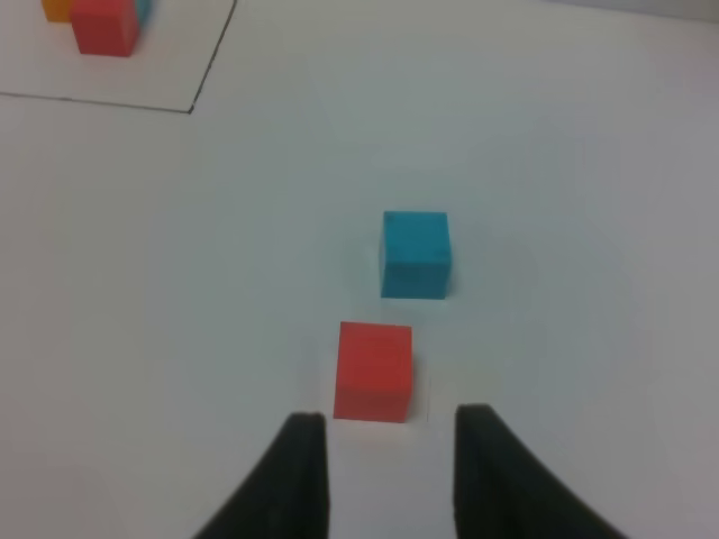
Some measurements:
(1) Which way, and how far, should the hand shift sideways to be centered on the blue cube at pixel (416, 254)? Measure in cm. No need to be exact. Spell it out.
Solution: Four centimetres right
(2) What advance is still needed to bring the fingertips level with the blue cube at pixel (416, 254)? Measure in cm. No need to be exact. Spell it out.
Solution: Twenty-eight centimetres
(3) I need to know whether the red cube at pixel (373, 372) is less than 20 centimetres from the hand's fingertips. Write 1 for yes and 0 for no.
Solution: 0
